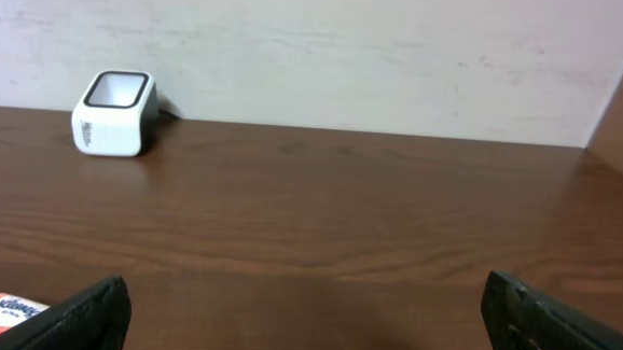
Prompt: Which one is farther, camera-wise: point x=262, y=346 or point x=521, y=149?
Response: point x=521, y=149

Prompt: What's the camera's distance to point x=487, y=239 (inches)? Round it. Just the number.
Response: 15

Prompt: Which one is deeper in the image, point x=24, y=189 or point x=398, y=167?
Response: point x=398, y=167

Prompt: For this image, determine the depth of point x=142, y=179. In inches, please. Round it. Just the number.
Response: 17

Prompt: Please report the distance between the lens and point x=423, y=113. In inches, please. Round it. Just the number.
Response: 23

